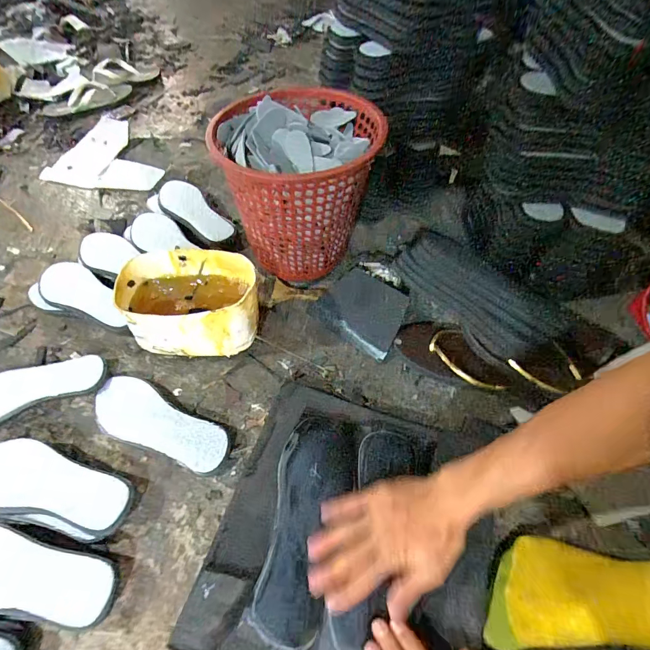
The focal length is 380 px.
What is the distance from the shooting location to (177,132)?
967 millimetres

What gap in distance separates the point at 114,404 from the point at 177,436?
0.11 metres

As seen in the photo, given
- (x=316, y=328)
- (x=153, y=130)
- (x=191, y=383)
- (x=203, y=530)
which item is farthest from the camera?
(x=153, y=130)

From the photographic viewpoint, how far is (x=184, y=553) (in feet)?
1.47

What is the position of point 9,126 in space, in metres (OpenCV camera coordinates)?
(-0.866, -0.543, 0.942)

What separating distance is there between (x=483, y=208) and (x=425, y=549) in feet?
1.64

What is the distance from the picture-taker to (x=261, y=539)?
43.9 centimetres

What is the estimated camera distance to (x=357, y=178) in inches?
21.18

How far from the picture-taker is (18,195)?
79.9 cm

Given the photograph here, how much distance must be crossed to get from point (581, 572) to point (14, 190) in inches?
47.65

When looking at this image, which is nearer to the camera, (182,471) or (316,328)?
(182,471)

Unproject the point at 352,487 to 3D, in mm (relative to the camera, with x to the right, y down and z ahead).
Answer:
(28, 197, 461)

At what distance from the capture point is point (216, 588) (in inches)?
15.87

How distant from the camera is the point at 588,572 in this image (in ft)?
1.40

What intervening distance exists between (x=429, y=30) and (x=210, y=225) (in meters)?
0.47

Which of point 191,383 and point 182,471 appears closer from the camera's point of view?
point 182,471

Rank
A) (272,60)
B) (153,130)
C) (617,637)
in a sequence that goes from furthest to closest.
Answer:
1. (272,60)
2. (153,130)
3. (617,637)

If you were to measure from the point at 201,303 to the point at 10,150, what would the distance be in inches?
32.70

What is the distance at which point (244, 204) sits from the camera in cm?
56.5

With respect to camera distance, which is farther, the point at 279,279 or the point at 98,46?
the point at 98,46

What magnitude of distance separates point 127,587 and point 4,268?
63.1cm

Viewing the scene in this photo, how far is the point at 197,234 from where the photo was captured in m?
0.72

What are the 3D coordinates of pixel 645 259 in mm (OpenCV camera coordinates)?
(478, -100, 639)
